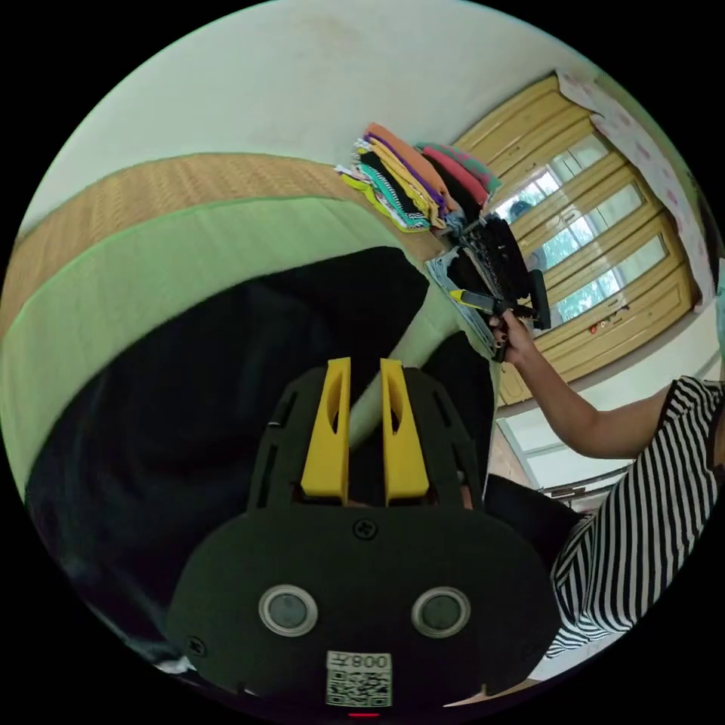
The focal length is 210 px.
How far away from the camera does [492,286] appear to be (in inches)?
35.04

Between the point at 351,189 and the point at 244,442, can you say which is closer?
the point at 244,442

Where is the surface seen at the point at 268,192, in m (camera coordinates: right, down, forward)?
(-0.240, -0.432, 0.381)

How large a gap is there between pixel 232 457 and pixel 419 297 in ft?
1.703

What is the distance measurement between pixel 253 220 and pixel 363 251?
0.870 ft

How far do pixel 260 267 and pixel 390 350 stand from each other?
0.895 ft

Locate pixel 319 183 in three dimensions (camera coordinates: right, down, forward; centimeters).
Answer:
(-15.0, -59.7, 52.2)

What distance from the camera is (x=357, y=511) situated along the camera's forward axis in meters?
0.051

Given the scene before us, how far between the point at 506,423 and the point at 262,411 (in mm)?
2086

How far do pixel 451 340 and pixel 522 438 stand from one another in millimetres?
1921

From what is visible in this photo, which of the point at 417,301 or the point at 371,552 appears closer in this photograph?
the point at 371,552

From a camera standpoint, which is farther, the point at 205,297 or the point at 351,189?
the point at 351,189

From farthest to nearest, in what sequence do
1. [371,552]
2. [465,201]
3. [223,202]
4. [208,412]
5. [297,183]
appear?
1. [465,201]
2. [297,183]
3. [223,202]
4. [208,412]
5. [371,552]

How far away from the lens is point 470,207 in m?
0.789

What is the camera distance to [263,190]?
1.223 feet

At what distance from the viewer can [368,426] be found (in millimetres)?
293

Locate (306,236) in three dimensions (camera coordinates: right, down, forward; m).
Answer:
(-0.128, -0.285, 0.397)

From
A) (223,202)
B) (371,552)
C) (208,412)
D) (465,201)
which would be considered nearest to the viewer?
(371,552)

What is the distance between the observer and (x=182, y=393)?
185mm

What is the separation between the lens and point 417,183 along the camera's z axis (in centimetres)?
55.3

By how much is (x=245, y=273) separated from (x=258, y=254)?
54mm

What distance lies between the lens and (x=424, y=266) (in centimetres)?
65.4

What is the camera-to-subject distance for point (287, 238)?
36.4 centimetres
